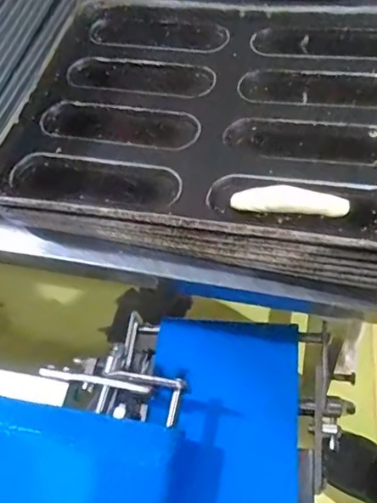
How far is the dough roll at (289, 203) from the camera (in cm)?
56.3
